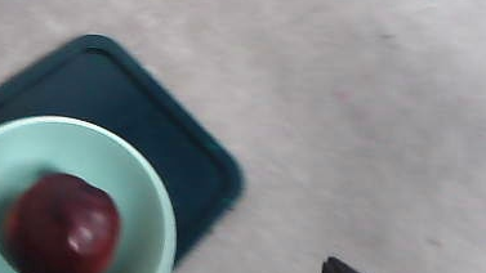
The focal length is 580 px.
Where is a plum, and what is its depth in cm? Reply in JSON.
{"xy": [63, 232], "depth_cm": 30.3}
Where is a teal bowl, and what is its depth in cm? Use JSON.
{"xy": [136, 164], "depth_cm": 34.0}
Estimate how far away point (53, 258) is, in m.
0.30
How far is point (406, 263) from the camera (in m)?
0.43
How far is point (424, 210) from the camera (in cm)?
46.3
